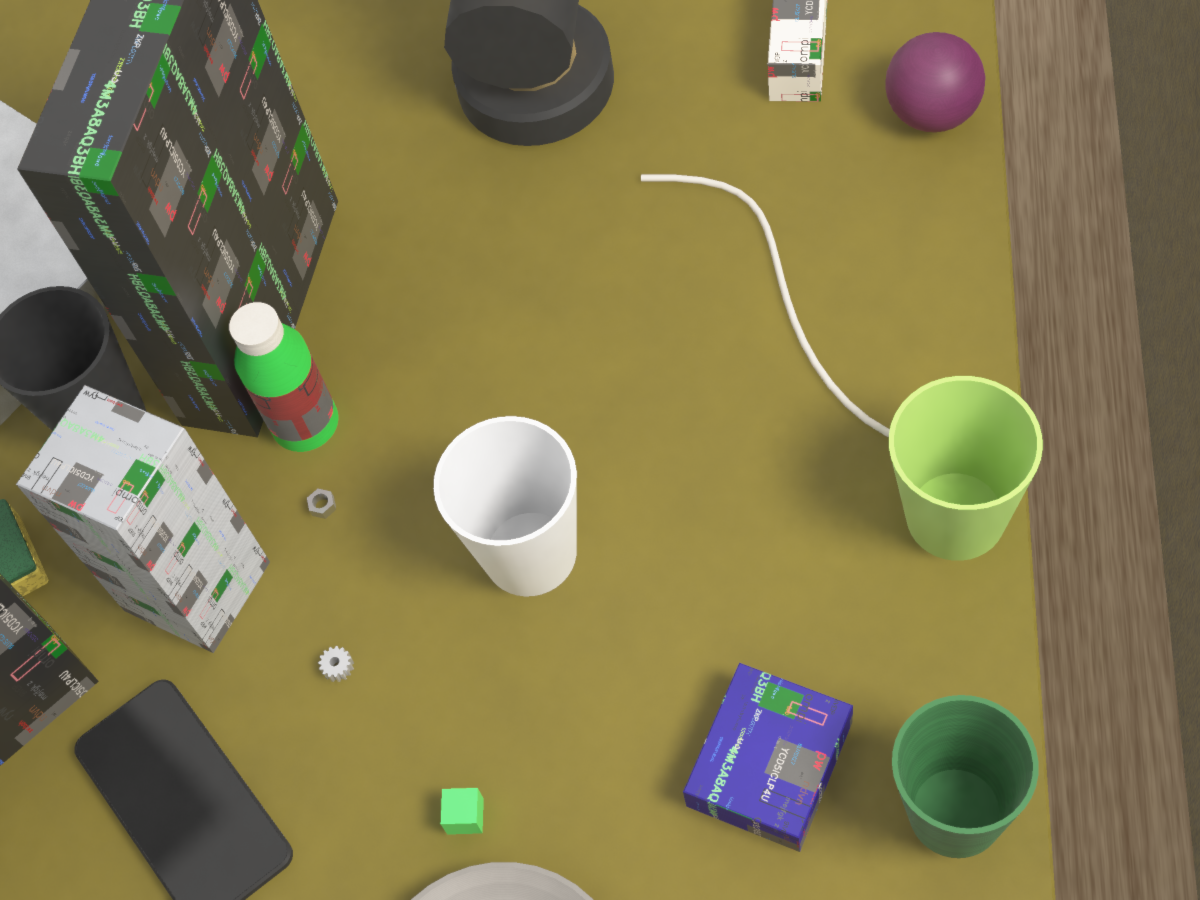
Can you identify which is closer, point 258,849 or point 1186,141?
point 258,849

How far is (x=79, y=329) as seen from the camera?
122.7 centimetres

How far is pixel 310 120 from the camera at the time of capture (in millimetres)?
1373

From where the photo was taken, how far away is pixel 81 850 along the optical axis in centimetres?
113.5

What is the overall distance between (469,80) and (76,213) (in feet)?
1.22

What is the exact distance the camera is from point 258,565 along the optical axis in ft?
3.93

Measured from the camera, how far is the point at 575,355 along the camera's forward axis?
49.48 inches

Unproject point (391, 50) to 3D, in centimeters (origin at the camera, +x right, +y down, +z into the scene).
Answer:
(-15.3, -29.3, 139.5)

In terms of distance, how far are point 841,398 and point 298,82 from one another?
1.564 feet

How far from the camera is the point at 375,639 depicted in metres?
1.18

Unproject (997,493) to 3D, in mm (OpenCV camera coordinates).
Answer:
(244, 27, 1169)

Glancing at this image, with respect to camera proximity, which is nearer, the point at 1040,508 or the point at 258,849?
the point at 258,849

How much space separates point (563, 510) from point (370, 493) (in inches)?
7.35

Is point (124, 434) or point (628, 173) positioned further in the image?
point (628, 173)

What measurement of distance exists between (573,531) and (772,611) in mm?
132

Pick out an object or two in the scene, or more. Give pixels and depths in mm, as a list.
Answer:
- box (146, 517): 1050 mm
- cup (60, 352): 1240 mm

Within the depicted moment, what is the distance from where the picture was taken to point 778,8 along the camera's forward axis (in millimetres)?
1320

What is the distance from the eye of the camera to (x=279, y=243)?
1.24 meters
